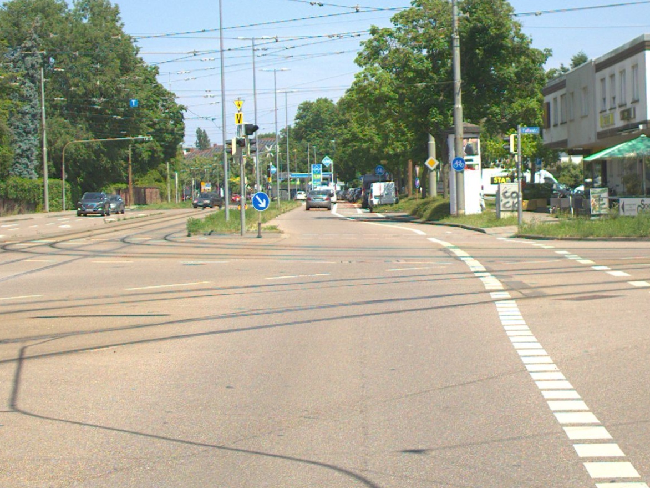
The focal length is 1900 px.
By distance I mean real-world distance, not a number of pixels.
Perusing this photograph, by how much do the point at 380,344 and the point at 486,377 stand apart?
10.5 feet

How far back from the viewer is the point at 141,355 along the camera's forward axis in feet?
56.5

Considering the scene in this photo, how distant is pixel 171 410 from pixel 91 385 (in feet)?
5.91

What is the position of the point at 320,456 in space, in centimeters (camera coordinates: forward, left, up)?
(1071, 3, -118)

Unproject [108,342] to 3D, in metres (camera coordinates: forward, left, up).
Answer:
(18.69, 2.13, -0.96)

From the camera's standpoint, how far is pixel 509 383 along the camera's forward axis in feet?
47.3

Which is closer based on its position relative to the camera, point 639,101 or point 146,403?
point 146,403

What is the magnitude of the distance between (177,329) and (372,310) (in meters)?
3.18

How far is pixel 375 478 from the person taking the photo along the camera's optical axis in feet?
32.4

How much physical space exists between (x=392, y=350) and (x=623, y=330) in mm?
2895

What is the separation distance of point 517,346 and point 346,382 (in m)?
3.35

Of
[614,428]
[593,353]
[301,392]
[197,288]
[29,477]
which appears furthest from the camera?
[197,288]

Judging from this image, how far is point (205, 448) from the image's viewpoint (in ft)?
36.5

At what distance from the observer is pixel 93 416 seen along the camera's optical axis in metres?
12.6

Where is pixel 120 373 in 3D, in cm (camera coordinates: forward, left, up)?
(1563, 168, -105)

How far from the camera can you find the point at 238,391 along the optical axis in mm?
14035

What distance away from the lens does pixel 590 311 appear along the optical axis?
21.7 m

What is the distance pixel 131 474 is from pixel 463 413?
3022 mm

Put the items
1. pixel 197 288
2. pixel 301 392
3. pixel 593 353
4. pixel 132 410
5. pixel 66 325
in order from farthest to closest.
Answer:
1. pixel 197 288
2. pixel 66 325
3. pixel 593 353
4. pixel 301 392
5. pixel 132 410

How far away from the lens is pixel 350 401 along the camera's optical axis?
13.3 meters

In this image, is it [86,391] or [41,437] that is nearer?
[41,437]

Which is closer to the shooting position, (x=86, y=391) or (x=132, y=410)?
(x=132, y=410)

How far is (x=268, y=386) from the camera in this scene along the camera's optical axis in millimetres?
14446
